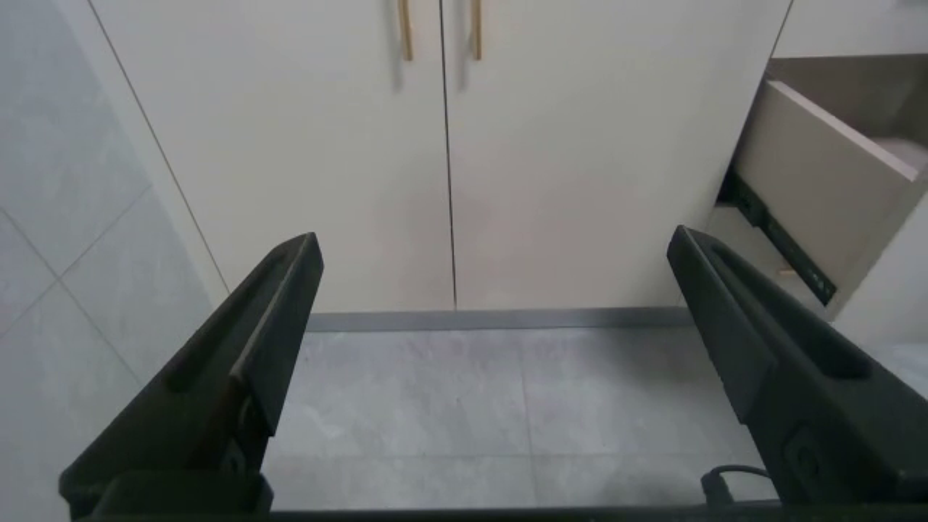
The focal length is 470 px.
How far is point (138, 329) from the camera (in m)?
0.658
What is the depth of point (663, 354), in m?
0.958
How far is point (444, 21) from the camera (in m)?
0.561
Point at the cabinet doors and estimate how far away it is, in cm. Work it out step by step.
Location: (580, 131)
Edge pixels: (450, 155), (730, 155)
Apparent size = 730 − 450 = 280 px
Actual size ≈ 41.4 cm
Distance from the camera = focal length × actual size / apparent size = 470 × 41.4 / 280 = 69.5 cm
